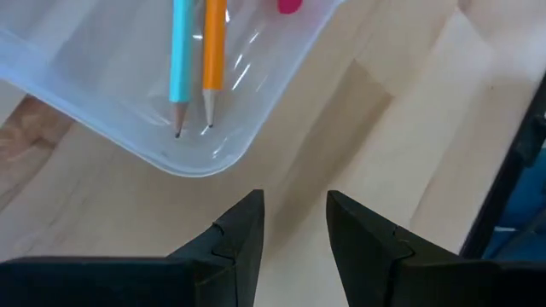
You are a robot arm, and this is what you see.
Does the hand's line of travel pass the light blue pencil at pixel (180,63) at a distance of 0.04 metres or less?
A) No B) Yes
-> A
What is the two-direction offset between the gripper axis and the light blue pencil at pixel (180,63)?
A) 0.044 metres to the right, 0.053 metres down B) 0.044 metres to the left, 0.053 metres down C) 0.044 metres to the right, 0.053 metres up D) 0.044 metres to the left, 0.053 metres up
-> D
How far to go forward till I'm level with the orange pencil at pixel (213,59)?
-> 0.012 metres
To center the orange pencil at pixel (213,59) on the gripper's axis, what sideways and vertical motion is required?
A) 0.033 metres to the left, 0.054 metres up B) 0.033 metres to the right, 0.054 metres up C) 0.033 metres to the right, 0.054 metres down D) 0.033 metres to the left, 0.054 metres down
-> A
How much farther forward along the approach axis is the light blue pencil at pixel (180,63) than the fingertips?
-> 0.008 metres
